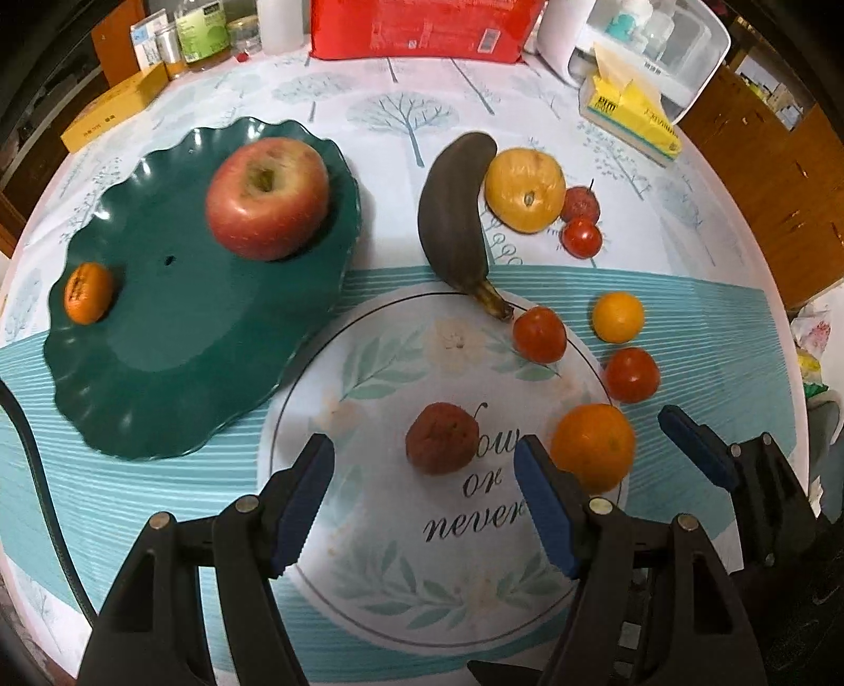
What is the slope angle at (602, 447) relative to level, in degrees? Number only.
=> 15
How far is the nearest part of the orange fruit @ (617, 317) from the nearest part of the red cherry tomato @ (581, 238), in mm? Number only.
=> 35
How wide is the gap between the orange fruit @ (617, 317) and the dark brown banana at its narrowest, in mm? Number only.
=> 52
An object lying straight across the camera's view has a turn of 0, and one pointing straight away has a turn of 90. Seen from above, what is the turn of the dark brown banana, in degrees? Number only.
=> 89
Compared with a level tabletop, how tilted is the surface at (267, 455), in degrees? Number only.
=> 0
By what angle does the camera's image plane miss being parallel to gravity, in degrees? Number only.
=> 69
